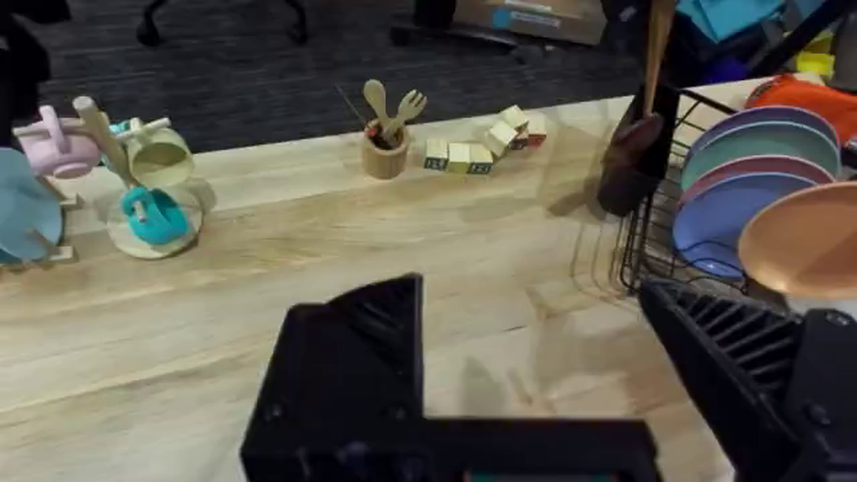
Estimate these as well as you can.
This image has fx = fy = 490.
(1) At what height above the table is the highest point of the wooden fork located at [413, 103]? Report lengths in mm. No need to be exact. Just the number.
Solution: 104
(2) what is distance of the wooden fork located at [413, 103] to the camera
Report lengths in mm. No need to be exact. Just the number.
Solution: 618
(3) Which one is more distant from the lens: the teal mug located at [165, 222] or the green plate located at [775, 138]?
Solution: green plate
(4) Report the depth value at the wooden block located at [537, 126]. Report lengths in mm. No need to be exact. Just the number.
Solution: 703
